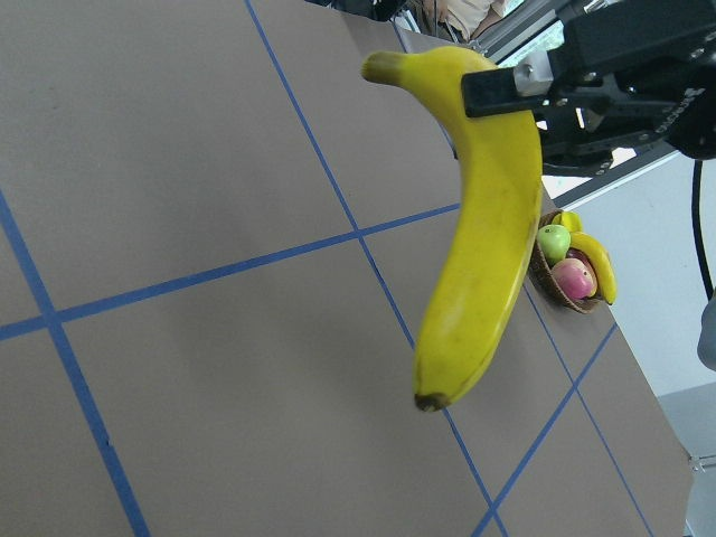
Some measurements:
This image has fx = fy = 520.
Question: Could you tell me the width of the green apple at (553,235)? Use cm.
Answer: 6.1

